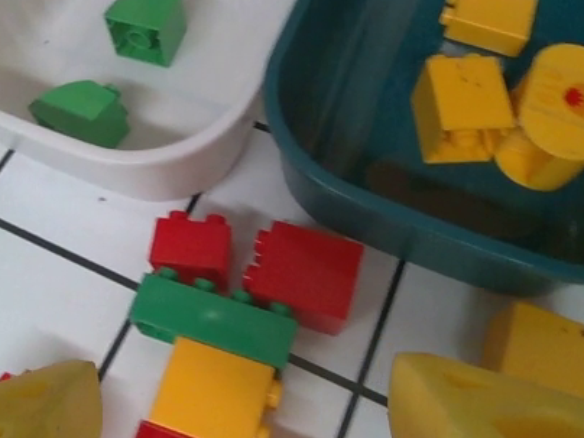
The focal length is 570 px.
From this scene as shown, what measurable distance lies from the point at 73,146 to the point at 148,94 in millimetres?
94

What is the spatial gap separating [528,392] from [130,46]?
271 mm

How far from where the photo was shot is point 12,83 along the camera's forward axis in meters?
0.289

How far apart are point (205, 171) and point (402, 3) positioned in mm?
159

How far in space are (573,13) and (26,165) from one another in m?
0.304

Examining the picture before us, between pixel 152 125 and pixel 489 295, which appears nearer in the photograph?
pixel 489 295

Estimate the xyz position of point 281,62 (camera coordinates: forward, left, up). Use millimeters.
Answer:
(220, 4, 61)

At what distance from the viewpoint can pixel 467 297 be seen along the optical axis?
260mm

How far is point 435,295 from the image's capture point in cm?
26.0

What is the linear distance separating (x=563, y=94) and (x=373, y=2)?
113mm

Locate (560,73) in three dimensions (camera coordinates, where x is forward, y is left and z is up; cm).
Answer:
(26.7, -12.1, 6.6)

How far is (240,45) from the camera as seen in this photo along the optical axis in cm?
30.7

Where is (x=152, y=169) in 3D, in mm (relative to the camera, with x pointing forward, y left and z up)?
(220, 55, 19)

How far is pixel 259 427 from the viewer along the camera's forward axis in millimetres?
209

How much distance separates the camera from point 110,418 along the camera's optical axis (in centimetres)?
23.2

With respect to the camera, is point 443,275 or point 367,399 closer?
point 367,399

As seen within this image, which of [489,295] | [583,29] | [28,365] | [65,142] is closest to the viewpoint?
[65,142]

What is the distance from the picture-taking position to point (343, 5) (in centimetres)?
29.8

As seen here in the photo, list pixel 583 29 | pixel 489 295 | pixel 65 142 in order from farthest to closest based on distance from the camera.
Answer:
pixel 583 29
pixel 489 295
pixel 65 142

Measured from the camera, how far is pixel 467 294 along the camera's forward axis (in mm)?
261

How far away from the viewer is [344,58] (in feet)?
0.985

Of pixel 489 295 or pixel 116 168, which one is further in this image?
pixel 489 295

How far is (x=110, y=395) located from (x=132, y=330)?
1.09 inches
